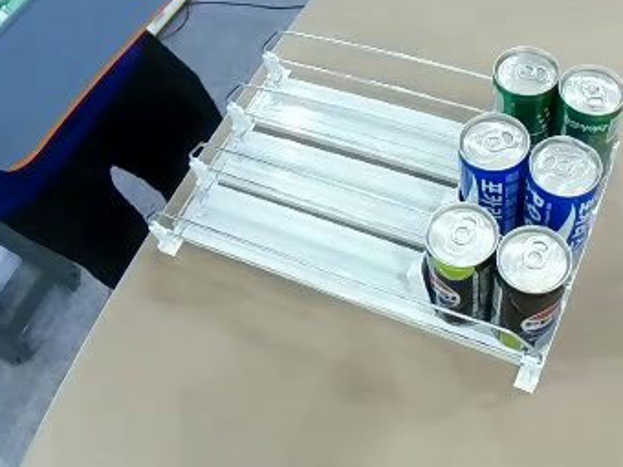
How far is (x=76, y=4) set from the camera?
1.512 ft

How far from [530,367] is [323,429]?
17.6cm

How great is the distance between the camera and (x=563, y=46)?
66.4 centimetres

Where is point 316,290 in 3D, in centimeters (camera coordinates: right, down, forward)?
(0.4, 5.0, 58.6)

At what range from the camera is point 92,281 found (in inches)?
68.44

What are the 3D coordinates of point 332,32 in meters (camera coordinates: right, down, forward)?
(0.021, -0.235, 0.743)

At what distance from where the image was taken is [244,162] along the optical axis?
2.194 feet

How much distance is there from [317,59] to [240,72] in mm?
1339

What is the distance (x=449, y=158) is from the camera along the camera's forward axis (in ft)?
2.02

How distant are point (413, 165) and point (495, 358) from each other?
204 millimetres

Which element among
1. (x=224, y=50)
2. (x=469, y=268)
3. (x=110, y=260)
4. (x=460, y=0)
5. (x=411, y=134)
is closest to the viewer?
(x=469, y=268)

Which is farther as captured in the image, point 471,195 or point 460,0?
point 460,0

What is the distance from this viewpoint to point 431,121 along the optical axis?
0.64 meters

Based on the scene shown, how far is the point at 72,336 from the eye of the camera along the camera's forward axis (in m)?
1.67

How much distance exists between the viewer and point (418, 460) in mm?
492

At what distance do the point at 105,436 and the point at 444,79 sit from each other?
19.20 inches

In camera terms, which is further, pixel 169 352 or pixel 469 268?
pixel 169 352

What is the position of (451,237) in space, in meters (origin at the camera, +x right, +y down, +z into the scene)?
(0.095, 0.002, 0.443)

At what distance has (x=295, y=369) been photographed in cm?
55.3

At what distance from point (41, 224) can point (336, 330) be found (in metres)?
0.51

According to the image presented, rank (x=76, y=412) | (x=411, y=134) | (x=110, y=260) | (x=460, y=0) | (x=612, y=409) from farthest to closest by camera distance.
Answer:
(x=110, y=260)
(x=460, y=0)
(x=411, y=134)
(x=76, y=412)
(x=612, y=409)

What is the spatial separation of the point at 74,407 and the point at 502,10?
622 mm

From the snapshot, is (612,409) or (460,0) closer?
(612,409)
